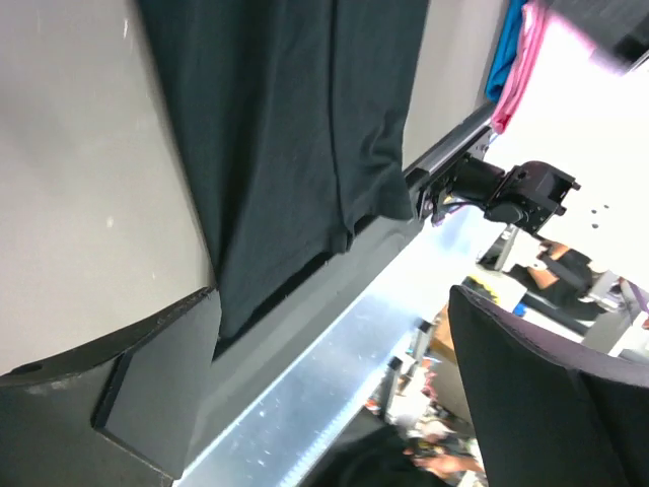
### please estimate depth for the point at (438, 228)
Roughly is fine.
around 27 in

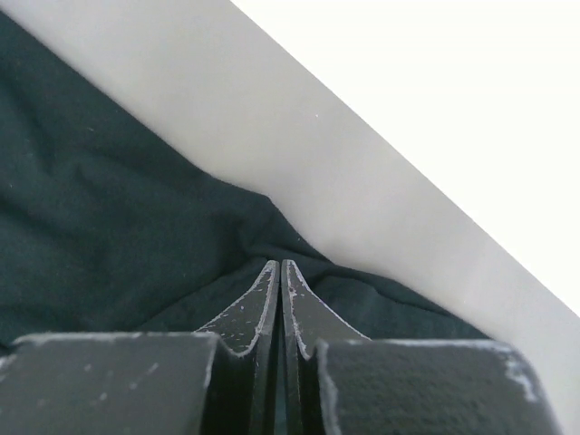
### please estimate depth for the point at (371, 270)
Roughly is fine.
around 9 in

